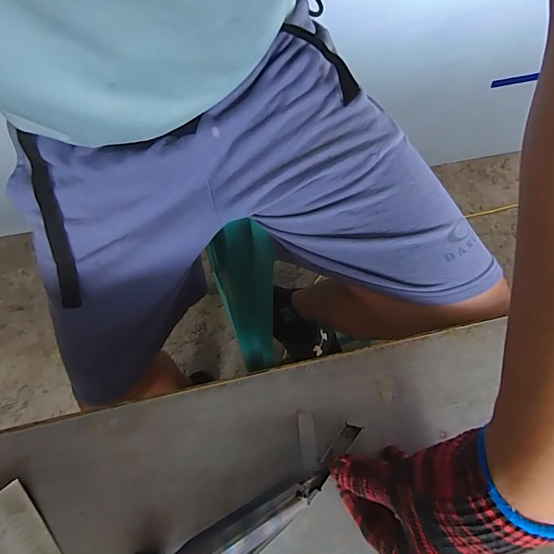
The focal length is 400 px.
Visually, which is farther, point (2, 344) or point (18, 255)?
point (18, 255)

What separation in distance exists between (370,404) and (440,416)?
0.191 feet

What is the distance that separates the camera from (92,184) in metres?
0.441

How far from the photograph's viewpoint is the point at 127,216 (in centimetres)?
45.5

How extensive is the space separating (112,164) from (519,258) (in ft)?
1.197

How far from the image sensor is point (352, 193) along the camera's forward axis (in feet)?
1.310

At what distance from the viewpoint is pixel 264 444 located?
33.3 centimetres

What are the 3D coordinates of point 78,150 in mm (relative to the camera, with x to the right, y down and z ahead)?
(-202, -129, 406)

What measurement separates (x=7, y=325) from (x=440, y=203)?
1318 mm

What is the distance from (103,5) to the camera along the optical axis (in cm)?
21.9

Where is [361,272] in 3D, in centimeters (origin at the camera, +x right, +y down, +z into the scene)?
(8.8, -0.5, 41.4)

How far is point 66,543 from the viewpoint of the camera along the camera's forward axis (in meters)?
0.309

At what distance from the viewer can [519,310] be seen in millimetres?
210

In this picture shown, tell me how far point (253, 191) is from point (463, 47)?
37.00 inches

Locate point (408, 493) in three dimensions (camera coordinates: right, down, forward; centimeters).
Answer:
(7.9, 13.0, 24.0)

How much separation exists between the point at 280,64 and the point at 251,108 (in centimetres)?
5.8

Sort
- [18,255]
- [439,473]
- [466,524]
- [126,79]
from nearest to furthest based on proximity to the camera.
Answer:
[466,524] → [439,473] → [126,79] → [18,255]

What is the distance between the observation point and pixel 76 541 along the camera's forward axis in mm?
309

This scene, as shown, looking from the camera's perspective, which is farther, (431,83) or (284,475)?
(431,83)

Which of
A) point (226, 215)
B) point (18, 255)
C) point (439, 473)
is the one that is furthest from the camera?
point (18, 255)

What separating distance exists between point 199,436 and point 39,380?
101.3cm

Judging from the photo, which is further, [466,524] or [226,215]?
[226,215]

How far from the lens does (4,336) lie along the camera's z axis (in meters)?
1.219
